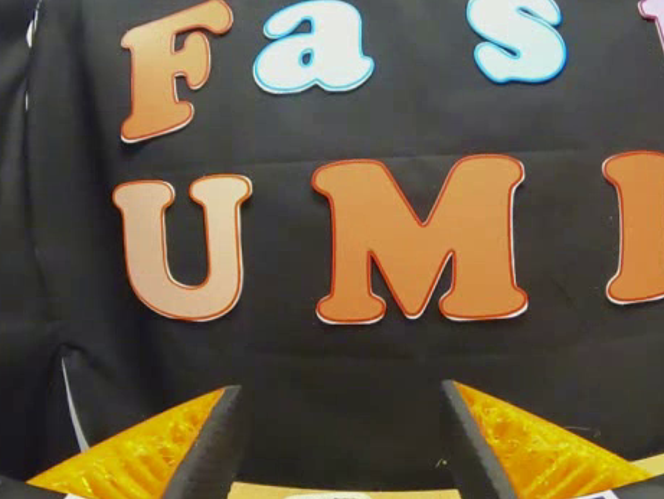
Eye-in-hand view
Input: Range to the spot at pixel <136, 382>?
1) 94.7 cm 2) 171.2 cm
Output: 1
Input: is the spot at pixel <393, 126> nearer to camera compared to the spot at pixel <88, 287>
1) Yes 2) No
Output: 1
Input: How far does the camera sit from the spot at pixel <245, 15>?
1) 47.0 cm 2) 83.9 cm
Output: 2
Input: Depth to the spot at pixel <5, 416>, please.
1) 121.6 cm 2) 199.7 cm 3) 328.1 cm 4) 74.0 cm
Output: 4
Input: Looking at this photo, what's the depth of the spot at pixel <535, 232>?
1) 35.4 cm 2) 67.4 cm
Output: 2
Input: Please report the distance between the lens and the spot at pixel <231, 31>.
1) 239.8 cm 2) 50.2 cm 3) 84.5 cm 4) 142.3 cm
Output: 3
